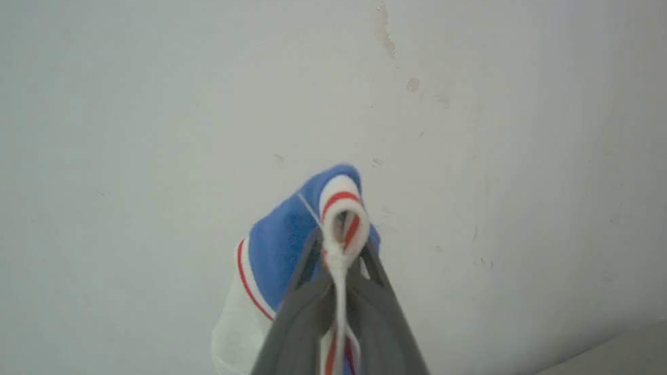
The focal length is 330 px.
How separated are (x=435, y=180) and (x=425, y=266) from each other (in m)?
0.14

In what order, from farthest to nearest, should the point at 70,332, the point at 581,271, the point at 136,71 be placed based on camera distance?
1. the point at 581,271
2. the point at 70,332
3. the point at 136,71

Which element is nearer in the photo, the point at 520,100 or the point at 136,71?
the point at 136,71

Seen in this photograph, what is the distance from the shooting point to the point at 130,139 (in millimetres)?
358

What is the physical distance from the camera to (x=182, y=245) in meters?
0.41

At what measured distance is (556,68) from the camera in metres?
0.44

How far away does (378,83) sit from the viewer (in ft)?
1.28

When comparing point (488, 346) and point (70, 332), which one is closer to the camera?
point (70, 332)

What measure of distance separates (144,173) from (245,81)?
14.8 centimetres

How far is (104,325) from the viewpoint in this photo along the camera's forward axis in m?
0.42

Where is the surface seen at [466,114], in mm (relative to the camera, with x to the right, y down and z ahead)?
(173, -95, 430)

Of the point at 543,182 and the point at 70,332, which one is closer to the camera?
the point at 70,332

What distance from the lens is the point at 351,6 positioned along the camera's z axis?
35.8 centimetres

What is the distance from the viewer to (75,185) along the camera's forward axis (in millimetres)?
360

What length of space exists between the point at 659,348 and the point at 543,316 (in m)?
0.19

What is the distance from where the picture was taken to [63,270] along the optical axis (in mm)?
386

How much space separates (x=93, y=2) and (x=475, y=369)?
801mm

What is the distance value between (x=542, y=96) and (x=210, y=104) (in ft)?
1.40

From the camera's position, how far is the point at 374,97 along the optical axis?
0.40 meters

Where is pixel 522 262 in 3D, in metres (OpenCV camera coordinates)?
(0.321, 0.128, 0.555)

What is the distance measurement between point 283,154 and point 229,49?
4.87 inches

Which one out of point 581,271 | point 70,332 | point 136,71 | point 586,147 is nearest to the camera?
point 136,71

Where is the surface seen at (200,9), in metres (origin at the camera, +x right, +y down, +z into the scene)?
(-0.131, -0.175, 0.332)
